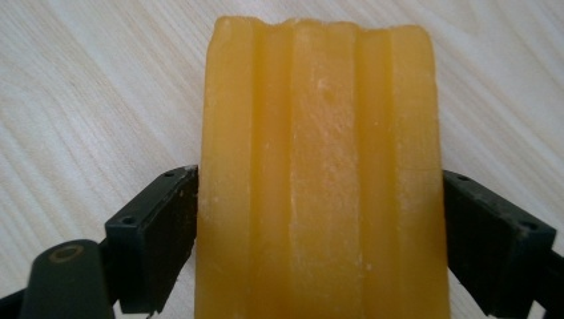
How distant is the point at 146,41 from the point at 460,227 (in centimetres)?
12.8

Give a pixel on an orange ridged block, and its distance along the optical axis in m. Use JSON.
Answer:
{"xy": [319, 165], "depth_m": 0.073}

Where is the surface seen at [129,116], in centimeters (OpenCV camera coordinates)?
(-6.0, -1.7, 11.3)

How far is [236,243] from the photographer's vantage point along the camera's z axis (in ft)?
0.230

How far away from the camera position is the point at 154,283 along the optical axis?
0.067m

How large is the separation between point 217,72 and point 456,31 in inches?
4.29

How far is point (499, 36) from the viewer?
0.411ft

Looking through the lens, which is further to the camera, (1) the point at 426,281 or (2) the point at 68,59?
(2) the point at 68,59

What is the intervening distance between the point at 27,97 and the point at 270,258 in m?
0.114

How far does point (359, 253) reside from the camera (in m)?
0.072

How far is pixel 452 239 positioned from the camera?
0.261ft

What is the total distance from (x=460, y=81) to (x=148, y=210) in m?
0.129

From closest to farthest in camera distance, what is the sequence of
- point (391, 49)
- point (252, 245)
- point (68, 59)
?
point (252, 245) < point (391, 49) < point (68, 59)

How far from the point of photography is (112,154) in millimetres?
111

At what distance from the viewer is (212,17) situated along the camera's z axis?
4.70 inches

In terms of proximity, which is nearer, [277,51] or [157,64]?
[277,51]

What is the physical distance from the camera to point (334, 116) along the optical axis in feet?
0.257

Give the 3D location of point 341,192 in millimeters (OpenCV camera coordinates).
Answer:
(15, 8, 72)
